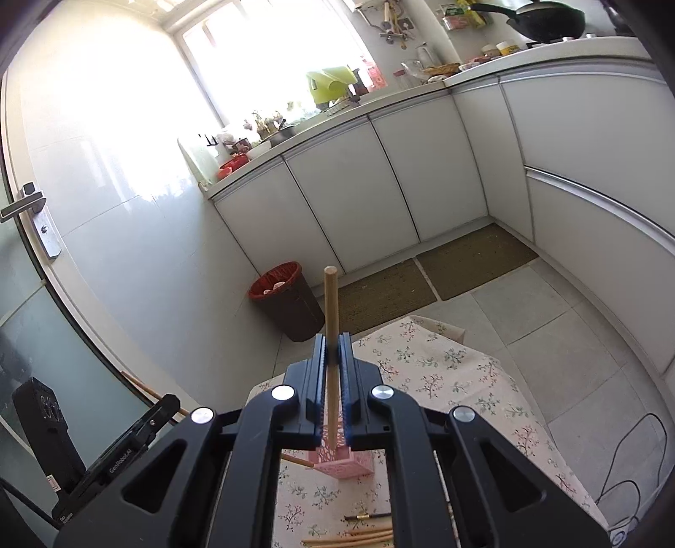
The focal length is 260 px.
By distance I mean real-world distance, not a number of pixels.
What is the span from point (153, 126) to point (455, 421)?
50.92 inches

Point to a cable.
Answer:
(638, 494)

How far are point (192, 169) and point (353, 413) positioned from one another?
4.177 feet

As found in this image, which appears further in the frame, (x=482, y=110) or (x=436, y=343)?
(x=482, y=110)

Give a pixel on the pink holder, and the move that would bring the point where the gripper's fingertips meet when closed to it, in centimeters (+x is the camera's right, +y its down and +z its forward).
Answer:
(350, 463), offset (2.4, 22.5, 17.1)

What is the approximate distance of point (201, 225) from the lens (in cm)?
96.7

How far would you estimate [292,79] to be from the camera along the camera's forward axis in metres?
1.31

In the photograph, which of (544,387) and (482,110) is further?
(482,110)

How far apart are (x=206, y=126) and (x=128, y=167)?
84.0 centimetres

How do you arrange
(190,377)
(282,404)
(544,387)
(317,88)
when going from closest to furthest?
(282,404)
(544,387)
(190,377)
(317,88)

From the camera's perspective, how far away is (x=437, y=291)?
3.322 feet

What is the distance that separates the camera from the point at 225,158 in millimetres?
1389

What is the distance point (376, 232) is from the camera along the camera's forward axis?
118.9 centimetres

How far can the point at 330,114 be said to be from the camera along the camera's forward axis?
4.339 ft

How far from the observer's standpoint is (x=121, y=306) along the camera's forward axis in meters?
0.50

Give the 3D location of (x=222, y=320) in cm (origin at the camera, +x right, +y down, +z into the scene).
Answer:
(-41.1, 15.5, 89.9)

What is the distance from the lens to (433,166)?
3.329 feet

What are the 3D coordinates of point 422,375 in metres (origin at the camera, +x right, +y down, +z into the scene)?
(0.174, 0.189, 0.462)

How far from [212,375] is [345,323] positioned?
1.979 feet
